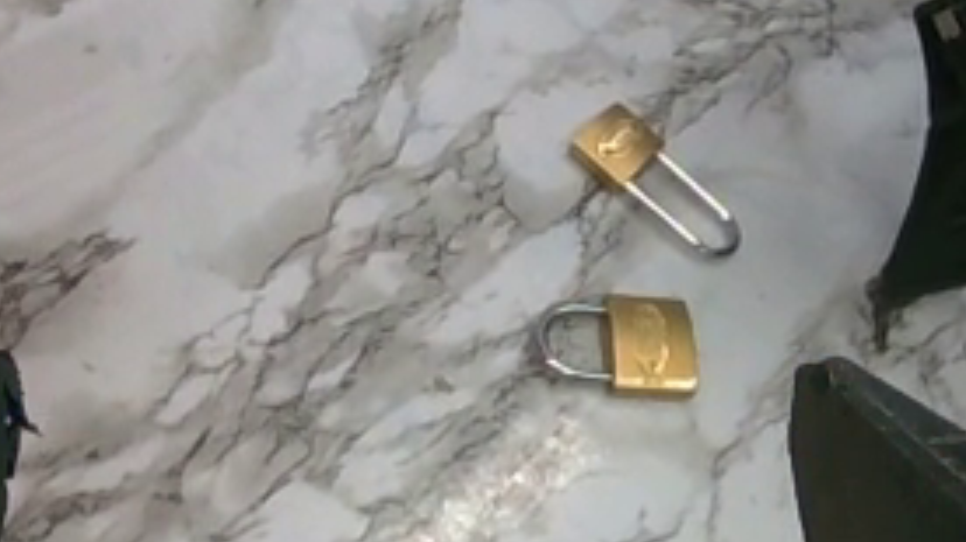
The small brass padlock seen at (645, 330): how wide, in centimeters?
Roughly 3.6 centimeters.
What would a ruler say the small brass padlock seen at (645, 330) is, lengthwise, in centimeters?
Roughly 5.6 centimeters.
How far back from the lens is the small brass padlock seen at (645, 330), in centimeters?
Roughly 48.7 centimeters.
